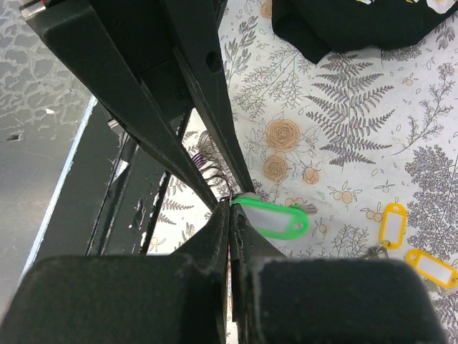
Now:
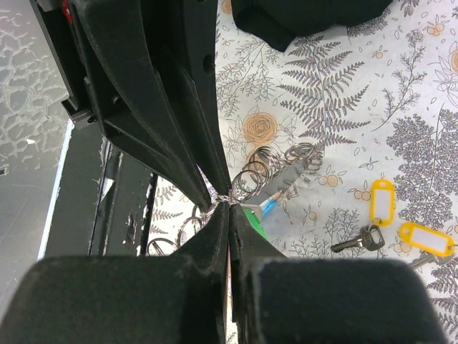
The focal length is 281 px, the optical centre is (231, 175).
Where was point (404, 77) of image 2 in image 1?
[431, 107]
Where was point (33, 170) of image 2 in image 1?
[48, 140]
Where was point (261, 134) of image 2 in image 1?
[283, 140]
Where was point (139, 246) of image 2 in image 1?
[145, 232]
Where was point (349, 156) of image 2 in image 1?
[366, 176]
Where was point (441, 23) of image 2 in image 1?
out of view
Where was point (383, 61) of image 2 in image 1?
[413, 88]
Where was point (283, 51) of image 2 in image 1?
[316, 63]
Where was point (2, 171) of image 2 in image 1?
[16, 136]
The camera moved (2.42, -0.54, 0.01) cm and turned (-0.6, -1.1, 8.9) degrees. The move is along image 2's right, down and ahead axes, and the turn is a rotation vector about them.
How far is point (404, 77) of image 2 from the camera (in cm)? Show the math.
Same point in image 1: (431, 107)
Lens distortion: small
Without the rotation = (431, 107) rotated by (0.6, 1.1, -8.9) degrees = (426, 72)
Shift in x = 426 − 404 = 22 px
Pixels from centre = 426 − 231 = 195 px
Depth = (focal length × move right − pixels from centre × move ahead) ÷ shift = (281 × 2.42 − 195 × 0.01) ÷ 22 = (680.02 − 1.95) ÷ 22 = 678.07 ÷ 22 = 30.8 cm
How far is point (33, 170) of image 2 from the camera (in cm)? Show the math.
Same point in image 1: (48, 140)
Lens distortion: small
Without the rotation = (48, 140) rotated by (0.6, 1.1, -8.9) degrees = (52, 165)
Shift in x = 52 − 33 = 19 px
Pixels from centre = 52 − 231 = -179 px
Depth = (focal length × move right − pixels from centre × move ahead) ÷ shift = (281 × 2.42 − (-179) × 0.01) ÷ 19 = (680.02 − (-1.79)) ÷ 19 = 681.81 ÷ 19 = 35.9 cm
